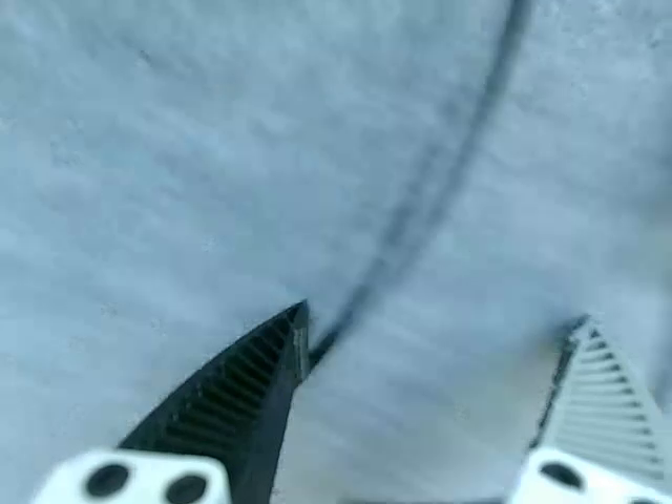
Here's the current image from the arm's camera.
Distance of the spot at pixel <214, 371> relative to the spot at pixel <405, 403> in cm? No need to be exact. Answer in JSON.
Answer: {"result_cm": 8}
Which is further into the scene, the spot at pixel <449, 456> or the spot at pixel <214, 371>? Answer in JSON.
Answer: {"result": "spot at pixel <449, 456>"}
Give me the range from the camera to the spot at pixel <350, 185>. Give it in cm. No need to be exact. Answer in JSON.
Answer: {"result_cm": 12}
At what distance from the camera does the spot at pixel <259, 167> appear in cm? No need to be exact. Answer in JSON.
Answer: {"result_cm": 11}
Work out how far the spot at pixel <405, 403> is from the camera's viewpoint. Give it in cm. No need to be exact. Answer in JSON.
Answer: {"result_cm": 16}
